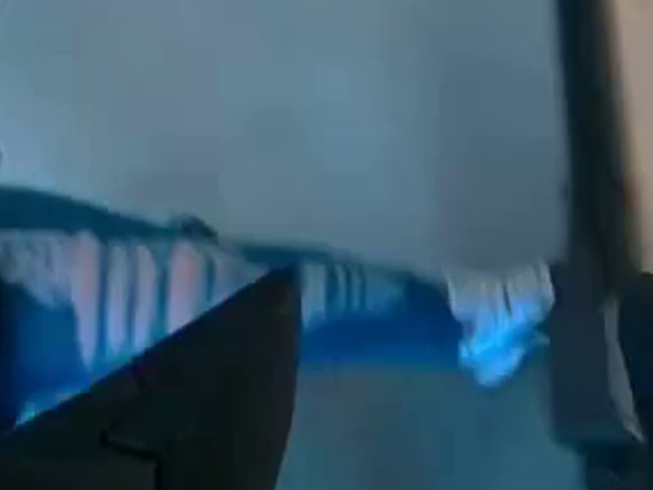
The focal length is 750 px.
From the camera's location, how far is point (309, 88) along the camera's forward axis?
1504 millimetres

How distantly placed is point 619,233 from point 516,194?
95.6cm

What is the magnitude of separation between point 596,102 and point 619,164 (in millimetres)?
30

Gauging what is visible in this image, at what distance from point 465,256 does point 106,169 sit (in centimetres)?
89.1

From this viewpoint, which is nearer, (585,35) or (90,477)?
(90,477)

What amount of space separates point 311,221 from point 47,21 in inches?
42.61

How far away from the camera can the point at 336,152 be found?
1428mm

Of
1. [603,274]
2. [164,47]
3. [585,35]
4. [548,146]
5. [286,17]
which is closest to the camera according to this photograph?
[603,274]

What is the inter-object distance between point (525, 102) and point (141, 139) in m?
0.872

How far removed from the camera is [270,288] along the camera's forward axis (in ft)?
0.326

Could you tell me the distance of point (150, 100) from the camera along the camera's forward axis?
1.725 metres

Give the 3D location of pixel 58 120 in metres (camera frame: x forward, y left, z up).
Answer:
(1.865, 0.645, 0.306)

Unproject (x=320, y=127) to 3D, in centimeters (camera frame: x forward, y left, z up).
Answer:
(146.5, 0.8, 23.2)

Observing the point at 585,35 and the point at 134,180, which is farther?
the point at 134,180

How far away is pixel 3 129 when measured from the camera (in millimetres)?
1965

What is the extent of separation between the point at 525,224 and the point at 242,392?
1177mm

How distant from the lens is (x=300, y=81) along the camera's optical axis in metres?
1.520

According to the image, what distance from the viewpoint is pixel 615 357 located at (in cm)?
23.4

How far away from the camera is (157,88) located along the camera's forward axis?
5.650 feet

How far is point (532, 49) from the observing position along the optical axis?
4.211 feet

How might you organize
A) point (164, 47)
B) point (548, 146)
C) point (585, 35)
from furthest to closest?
point (164, 47)
point (548, 146)
point (585, 35)

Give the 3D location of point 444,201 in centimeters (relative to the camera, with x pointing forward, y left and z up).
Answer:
(128.9, -20.8, 7.7)

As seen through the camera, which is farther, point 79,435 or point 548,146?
point 548,146
